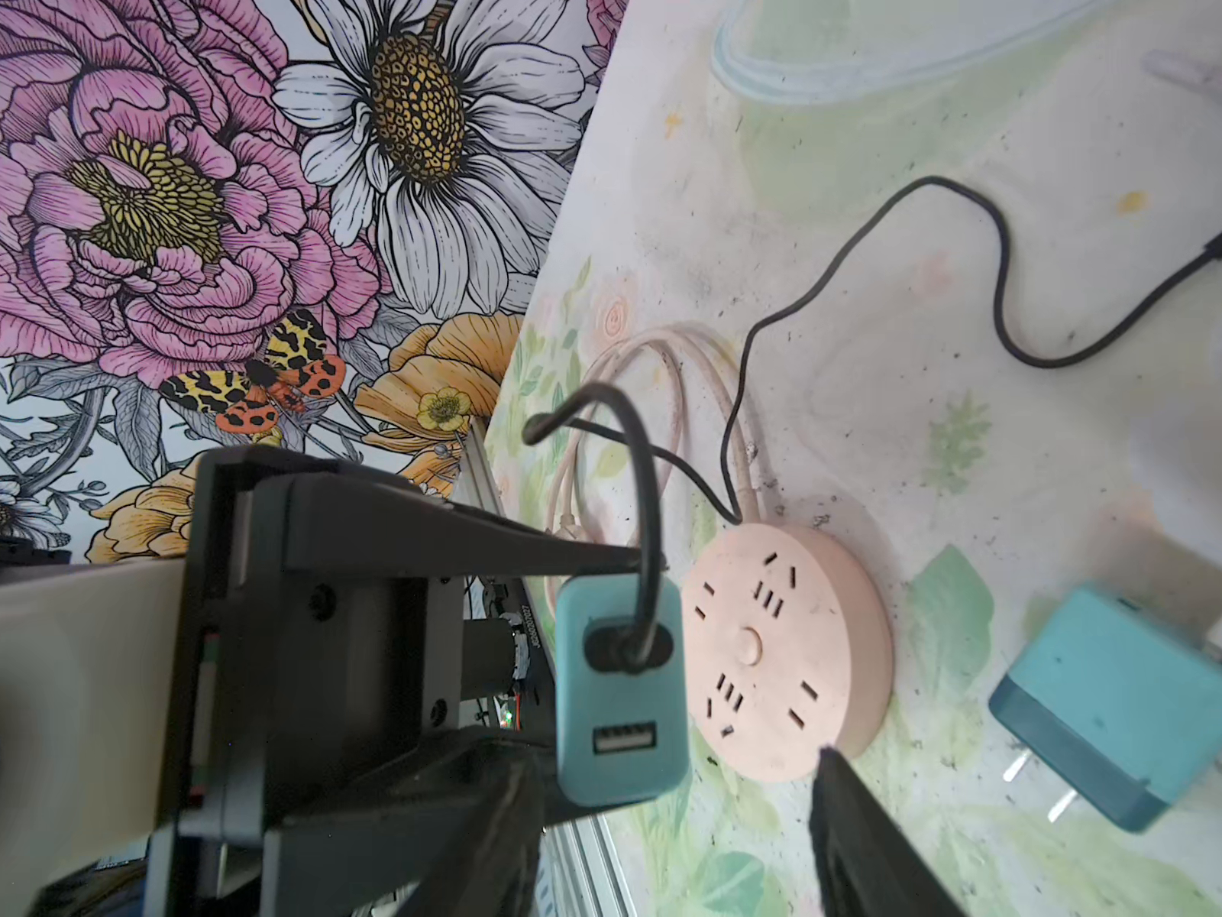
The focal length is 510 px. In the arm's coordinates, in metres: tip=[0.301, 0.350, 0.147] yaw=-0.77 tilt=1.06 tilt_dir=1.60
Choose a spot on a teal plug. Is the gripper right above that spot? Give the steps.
Teal plug: pixel (618, 691)
Spot straight below the gripper: (985, 690)
Error right in the picture ≈ -0.013 m
Error up in the picture ≈ 0.012 m
Picture right, in the arm's axes = (cos(yaw), sin(yaw)) = (cos(-0.77), sin(-0.77)) = (0.718, -0.696)
Picture up, in the arm's axes = (-sin(yaw), cos(yaw)) = (0.696, 0.718)
Move = error right × picture right + error up × picture up = -0.013 × (0.718, -0.696) + 0.012 × (0.696, 0.718) = (-0.001, 0.018) m
Goal = tip + move = (0.301, 0.350) + (-0.001, 0.018) = (0.300, 0.368) m
Distance to move = √((-0.001)² + 0.018²) = 0.018 m
Lined up (within 0.02 m)? 0.018 < 0.02, so yes
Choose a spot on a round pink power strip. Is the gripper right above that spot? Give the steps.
Round pink power strip: pixel (781, 650)
Spot straight below the gripper: (985, 690)
Error right in the picture ≈ -0.065 m
Error up in the picture ≈ 0.008 m
Picture right, in the arm's axes = (cos(yaw), sin(yaw)) = (cos(-0.77), sin(-0.77)) = (0.718, -0.696)
Picture up, in the arm's axes = (-sin(yaw), cos(yaw)) = (0.696, 0.718)
Move = error right × picture right + error up × picture up = -0.065 × (0.718, -0.696) + 0.008 × (0.696, 0.718) = (-0.041, 0.051) m
Goal = tip + move = (0.301, 0.350) + (-0.041, 0.051) = (0.260, 0.401) m
Distance to move = √((-0.041)² + 0.051²) = 0.065 m
Lined up (within 0.02 m)? 0.065 ≥ 0.02, so no
